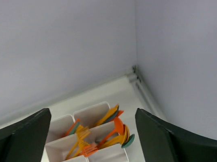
<question>What left-right shift would put the TCP in line with the tray at pixel column 92, row 112, in m?</question>
<answer>Approximately 0.001 meters to the right.</answer>
<question>By how much should the gripper move forward to bring its tips level with the tray at pixel column 92, row 112, in m?</question>
<answer>Still 0.154 meters.</answer>
